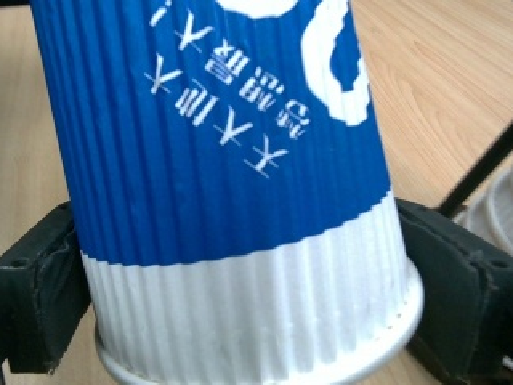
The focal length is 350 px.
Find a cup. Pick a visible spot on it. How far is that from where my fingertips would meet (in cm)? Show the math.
Where the fingertips would meet: at (235, 212), depth ≈ 11.2 cm
Cup: at (254, 281), depth ≈ 5.5 cm
Ahead = object depth - fingertip depth = 5.5 - 11.2 = -5.7 cm
Right of the fingertips ≈ -0.2 cm
Down from the fingertips ≈ 0.7 cm
Total distance = √(ahead² + right² + down²) = √((-5.7)² + (-0.2)² + 0.7²) = 5.7 cm
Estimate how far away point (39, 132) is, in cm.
24.2
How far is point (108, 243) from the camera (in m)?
0.060
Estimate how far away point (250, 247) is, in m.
0.054
